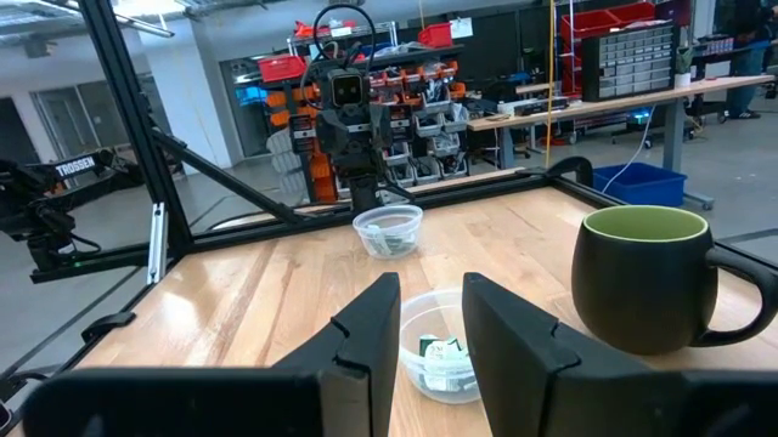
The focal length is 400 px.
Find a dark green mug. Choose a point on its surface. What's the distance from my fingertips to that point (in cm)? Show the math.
Where the fingertips would meet: at (430, 287), depth ~ 10.9 cm
Dark green mug: at (647, 259), depth ~ 28.1 cm
Ahead = object depth - fingertip depth = 28.1 - 10.9 = 17.2 cm
Right of the fingertips ~ 17.2 cm
Down from the fingertips ~ 0.9 cm
Straight-line distance = sqrt(ahead**2 + right**2 + down**2) = sqrt(17.2**2 + 17.2**2 + 0.9**2) = 24.3 cm
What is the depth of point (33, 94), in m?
4.460
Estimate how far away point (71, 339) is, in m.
2.230
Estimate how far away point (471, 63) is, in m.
4.175
